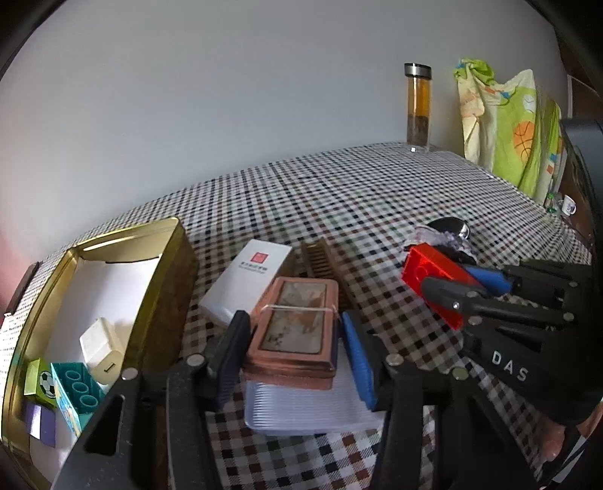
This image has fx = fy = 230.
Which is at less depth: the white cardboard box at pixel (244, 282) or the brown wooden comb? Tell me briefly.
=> The white cardboard box, it seems.
